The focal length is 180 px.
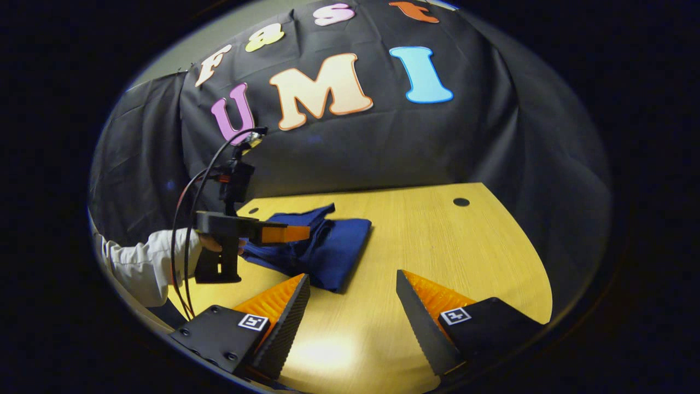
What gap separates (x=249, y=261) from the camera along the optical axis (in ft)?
1.399

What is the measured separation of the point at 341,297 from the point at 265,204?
67.8 centimetres

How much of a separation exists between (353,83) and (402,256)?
62.0 centimetres

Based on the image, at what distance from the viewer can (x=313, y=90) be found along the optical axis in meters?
0.505

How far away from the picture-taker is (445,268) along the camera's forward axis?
0.961 ft

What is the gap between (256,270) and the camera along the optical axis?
39.5 centimetres

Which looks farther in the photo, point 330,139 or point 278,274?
point 330,139

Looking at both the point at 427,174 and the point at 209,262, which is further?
the point at 427,174

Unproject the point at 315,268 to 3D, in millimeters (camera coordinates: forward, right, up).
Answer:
(343, -76, -162)

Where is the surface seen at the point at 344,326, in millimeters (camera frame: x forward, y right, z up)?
(230, -11, -247)

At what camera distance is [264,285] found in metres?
0.342

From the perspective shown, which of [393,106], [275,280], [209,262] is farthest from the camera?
[393,106]

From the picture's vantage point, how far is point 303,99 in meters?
0.526

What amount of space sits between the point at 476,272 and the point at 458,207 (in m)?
0.257

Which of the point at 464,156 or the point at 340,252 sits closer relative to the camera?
the point at 340,252

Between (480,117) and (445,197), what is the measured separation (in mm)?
358

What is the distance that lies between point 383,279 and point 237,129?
85.2cm

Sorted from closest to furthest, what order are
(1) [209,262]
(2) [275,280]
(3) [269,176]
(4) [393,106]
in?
1. (1) [209,262]
2. (2) [275,280]
3. (4) [393,106]
4. (3) [269,176]

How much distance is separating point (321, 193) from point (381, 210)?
0.325 metres

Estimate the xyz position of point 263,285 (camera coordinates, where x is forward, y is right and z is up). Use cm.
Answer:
(34.3, -21.4, -23.4)

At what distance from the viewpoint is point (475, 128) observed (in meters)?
0.441

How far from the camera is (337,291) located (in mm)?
296

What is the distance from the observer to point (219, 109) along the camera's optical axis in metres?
0.554
